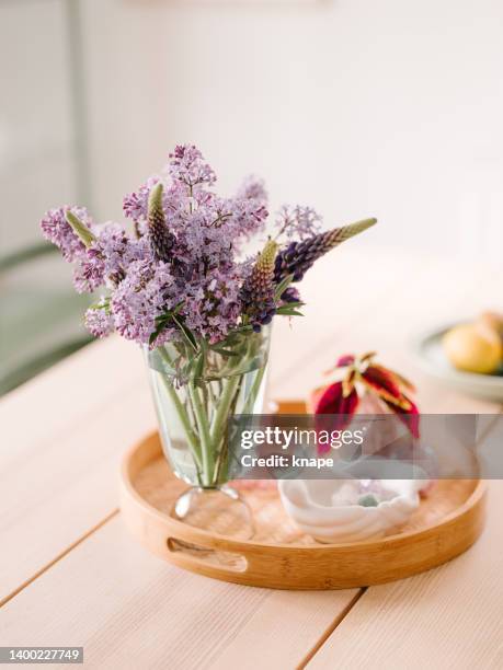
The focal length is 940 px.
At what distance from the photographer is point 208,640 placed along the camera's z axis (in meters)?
0.96

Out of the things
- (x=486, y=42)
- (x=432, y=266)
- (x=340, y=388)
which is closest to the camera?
(x=340, y=388)

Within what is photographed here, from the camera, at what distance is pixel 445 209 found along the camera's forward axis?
347 cm

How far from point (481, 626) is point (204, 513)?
358 mm

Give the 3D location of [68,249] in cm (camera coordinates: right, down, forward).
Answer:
(-19, -9, 99)

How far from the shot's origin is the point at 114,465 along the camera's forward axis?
1.32 meters

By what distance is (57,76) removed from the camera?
3713mm

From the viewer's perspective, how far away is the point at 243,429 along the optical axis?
1.07m

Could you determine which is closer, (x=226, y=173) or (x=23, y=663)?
(x=23, y=663)

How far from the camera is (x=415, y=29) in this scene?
10.7 feet

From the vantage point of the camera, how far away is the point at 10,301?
3918 millimetres

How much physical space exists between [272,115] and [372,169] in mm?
444

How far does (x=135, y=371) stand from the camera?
162cm

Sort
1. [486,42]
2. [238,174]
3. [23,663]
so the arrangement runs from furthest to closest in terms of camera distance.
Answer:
1. [238,174]
2. [486,42]
3. [23,663]

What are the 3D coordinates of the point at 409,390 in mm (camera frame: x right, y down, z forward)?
(216, 76, 1284)

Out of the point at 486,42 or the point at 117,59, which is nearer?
the point at 486,42

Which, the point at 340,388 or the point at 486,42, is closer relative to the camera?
the point at 340,388

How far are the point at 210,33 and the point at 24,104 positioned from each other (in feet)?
2.54

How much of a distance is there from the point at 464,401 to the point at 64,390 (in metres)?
0.65

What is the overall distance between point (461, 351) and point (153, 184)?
80 cm

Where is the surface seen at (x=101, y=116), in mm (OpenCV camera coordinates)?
(-622, -905, 3883)

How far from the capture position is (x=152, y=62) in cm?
378

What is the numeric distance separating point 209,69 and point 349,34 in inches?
23.2
